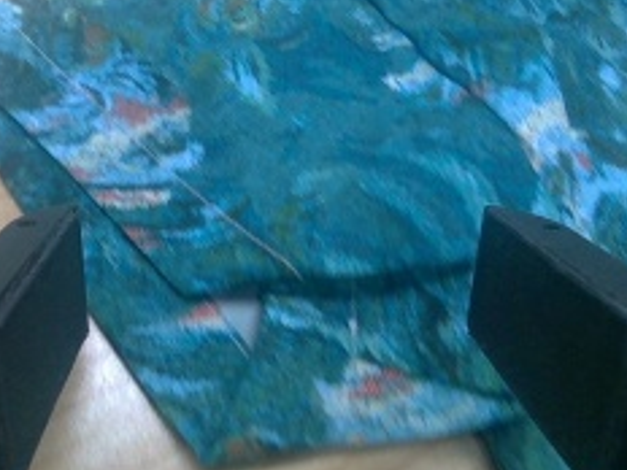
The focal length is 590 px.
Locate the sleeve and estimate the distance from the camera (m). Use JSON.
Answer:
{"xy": [222, 149], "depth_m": 0.137}

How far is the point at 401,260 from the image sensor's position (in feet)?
0.423

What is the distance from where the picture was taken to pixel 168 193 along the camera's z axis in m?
0.128

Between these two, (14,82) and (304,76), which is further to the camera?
(304,76)

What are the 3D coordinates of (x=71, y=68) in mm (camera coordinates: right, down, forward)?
(-61, -42, 140)

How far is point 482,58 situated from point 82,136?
0.108m

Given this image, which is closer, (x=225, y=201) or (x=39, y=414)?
(x=39, y=414)

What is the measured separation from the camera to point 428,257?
130mm

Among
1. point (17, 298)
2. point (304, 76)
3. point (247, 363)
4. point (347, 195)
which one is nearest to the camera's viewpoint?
point (17, 298)

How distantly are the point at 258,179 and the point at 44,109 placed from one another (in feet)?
0.176

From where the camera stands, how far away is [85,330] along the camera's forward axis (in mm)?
107

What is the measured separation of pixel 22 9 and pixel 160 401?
0.110 metres

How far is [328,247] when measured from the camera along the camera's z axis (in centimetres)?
12.7

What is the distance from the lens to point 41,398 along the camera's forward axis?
7.4 centimetres

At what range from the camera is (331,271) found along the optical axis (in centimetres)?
12.5

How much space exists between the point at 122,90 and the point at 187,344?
0.069 m

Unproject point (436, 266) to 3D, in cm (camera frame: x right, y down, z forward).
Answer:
(2.5, 0.7, 13.0)

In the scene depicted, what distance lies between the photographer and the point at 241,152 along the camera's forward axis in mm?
138
